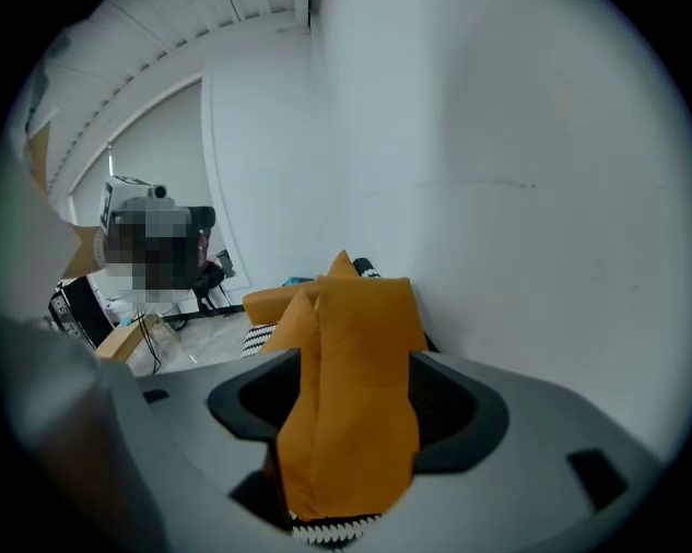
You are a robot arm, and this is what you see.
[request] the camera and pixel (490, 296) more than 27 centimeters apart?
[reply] No
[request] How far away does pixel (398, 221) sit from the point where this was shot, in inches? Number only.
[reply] 14.2
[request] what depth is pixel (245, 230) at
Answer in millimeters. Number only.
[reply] 1199
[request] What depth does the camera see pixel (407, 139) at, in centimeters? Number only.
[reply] 23.9
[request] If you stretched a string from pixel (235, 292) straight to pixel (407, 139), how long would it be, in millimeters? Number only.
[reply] 1708
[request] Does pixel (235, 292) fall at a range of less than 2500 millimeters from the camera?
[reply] Yes
